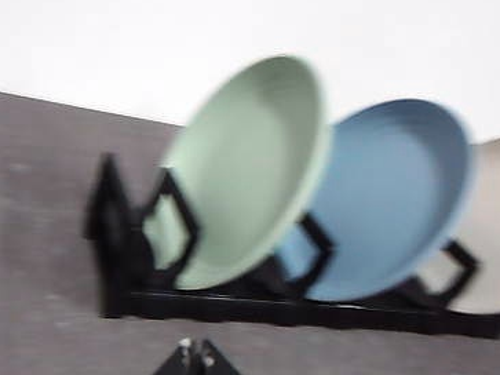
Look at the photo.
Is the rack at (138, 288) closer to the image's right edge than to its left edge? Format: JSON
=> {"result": "no"}
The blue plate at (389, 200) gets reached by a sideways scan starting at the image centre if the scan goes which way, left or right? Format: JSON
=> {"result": "right"}
